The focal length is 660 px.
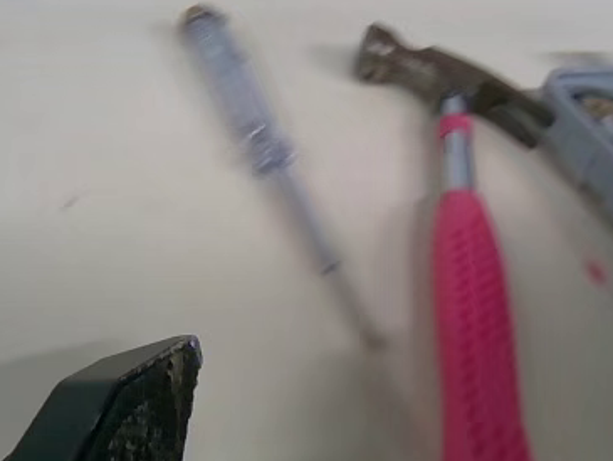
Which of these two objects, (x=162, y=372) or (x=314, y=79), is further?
(x=314, y=79)

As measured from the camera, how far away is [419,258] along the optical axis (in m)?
0.17

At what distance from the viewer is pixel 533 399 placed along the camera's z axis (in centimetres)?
14.6

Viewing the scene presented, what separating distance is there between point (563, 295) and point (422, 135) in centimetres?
6.5

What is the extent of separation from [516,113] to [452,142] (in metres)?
0.04

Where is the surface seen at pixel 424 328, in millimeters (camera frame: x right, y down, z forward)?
(27, 23, 149)

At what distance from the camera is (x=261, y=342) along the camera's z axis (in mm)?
135

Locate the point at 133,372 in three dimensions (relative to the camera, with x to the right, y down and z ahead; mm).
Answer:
(-20, 17, 79)

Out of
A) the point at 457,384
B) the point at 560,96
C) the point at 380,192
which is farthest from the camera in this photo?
the point at 560,96

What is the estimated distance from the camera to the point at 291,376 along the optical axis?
132mm

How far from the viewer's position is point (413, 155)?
19.4cm

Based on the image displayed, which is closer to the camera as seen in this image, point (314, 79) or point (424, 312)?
point (424, 312)

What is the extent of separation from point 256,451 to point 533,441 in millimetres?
62

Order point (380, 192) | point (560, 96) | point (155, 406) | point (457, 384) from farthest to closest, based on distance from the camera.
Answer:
point (560, 96) > point (380, 192) > point (457, 384) > point (155, 406)

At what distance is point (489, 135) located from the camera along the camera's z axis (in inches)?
8.52

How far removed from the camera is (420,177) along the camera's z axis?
188 mm

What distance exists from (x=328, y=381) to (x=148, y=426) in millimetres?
57

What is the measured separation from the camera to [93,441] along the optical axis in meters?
0.07

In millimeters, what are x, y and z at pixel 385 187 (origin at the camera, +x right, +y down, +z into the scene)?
(22, -11, 179)

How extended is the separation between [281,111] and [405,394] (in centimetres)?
9.0

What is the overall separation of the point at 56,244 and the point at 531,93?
0.564 ft

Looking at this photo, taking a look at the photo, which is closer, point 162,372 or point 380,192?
point 162,372

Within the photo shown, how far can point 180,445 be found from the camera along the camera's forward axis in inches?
3.79
